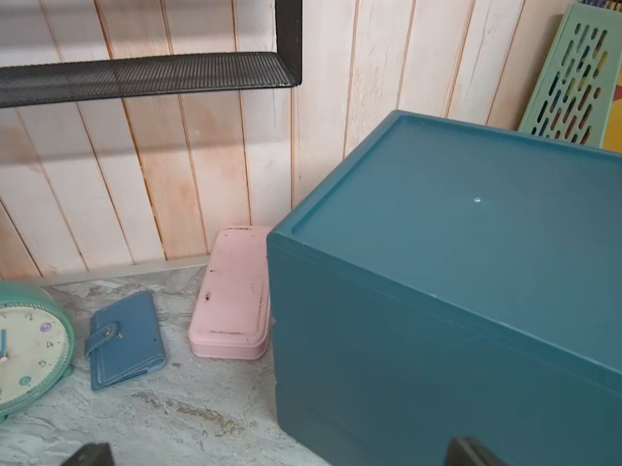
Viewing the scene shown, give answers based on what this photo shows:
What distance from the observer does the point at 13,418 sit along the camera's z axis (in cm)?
32.5

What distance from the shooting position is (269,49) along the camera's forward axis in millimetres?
419

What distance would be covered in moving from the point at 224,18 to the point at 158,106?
0.399 ft

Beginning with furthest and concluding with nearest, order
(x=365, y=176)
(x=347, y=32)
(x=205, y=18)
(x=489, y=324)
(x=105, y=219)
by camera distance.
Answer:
(x=105, y=219), (x=347, y=32), (x=205, y=18), (x=365, y=176), (x=489, y=324)

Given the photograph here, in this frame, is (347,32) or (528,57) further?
(528,57)

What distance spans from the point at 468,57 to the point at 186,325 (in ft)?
1.570

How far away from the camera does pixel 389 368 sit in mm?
203

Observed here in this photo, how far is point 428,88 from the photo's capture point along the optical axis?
0.495 metres

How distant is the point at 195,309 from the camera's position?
400 millimetres

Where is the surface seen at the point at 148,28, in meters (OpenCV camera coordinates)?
(-0.178, -0.208, 0.381)

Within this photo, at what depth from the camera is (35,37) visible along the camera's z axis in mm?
358

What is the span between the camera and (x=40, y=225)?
460 millimetres

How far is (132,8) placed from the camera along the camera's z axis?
1.207ft

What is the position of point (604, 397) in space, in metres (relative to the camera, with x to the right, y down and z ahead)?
(0.113, 0.060, 0.146)

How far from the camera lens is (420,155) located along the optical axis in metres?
0.266

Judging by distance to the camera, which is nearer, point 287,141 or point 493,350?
point 493,350

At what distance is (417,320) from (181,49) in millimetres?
379

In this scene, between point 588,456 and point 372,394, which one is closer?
point 588,456

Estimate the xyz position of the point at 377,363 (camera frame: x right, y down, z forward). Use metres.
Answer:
(0.037, 0.071, 0.207)

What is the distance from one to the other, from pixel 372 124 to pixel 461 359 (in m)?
0.382

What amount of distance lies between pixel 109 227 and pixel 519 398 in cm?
50.6

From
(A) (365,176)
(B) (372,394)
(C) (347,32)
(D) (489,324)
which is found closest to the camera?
(D) (489,324)

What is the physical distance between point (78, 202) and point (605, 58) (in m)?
0.641
